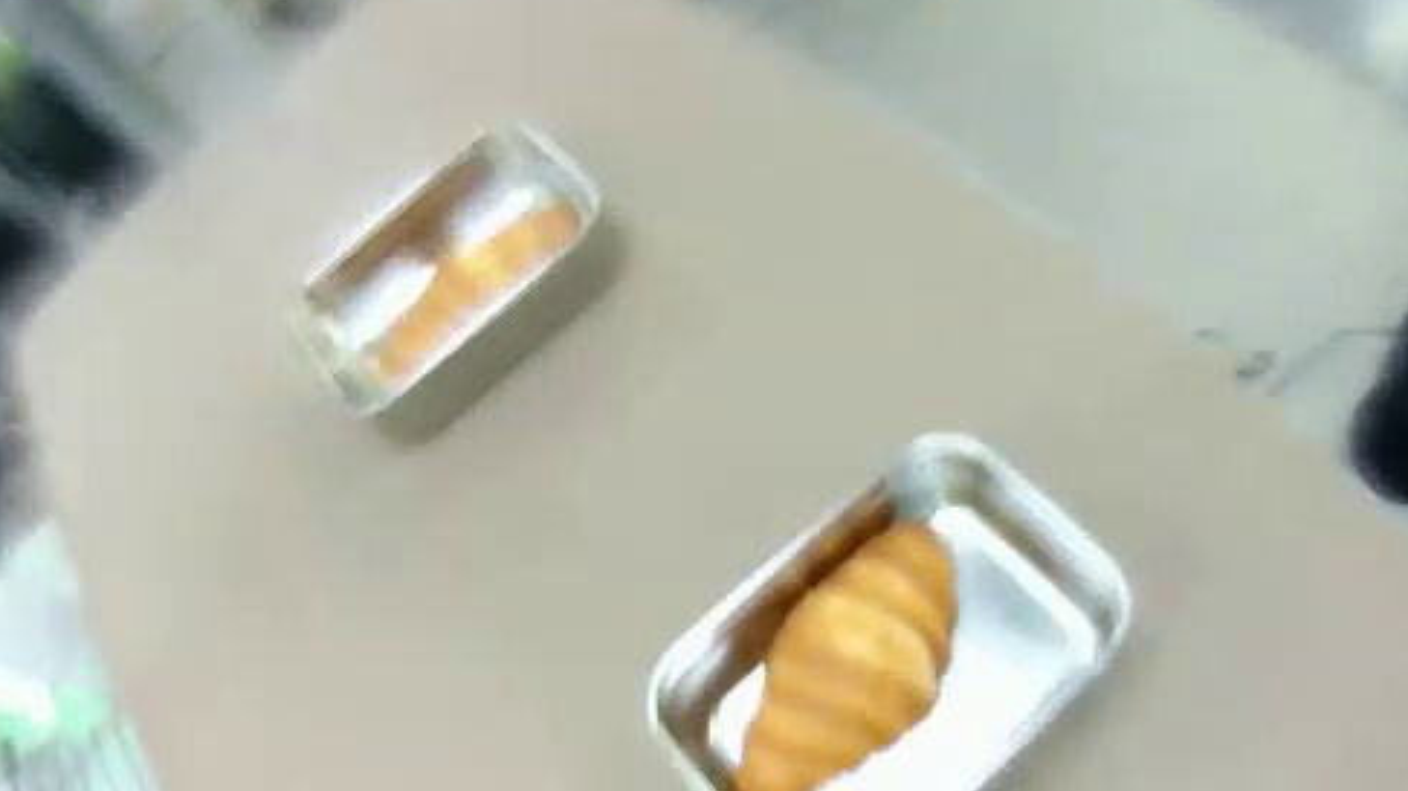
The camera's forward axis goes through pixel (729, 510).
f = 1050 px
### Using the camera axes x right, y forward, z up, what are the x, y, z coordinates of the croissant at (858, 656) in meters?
(0.054, 0.430, -0.057)

